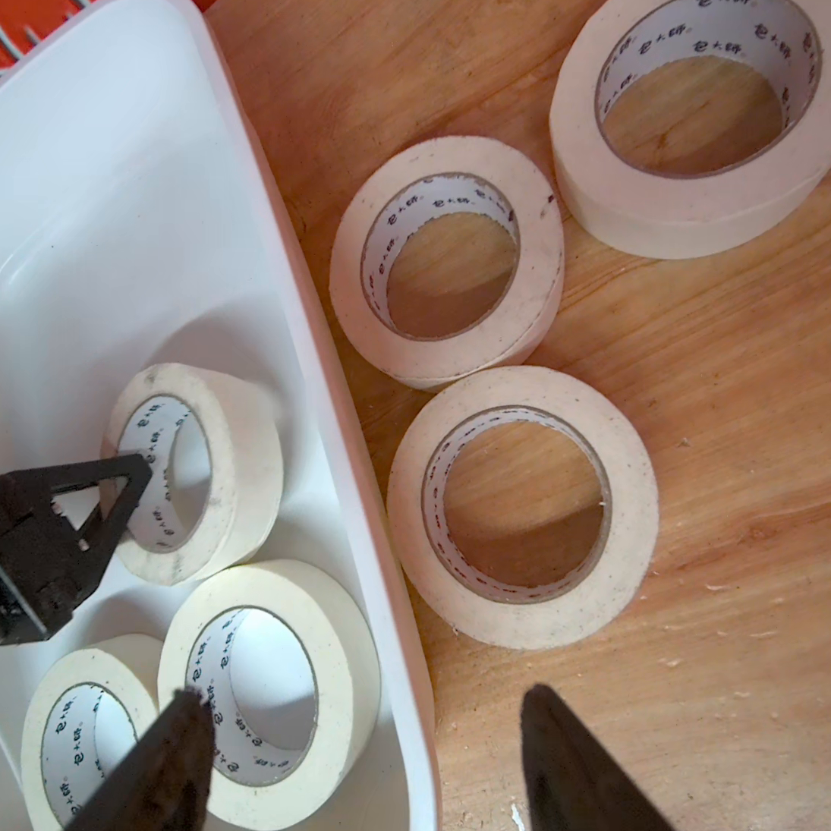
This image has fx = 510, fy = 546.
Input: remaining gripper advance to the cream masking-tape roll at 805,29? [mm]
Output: About 193 millimeters
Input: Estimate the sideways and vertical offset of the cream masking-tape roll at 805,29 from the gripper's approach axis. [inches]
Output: Right: 7.0 inches / up: 5.1 inches
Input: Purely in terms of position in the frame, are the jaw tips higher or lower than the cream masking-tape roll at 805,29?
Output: Lower
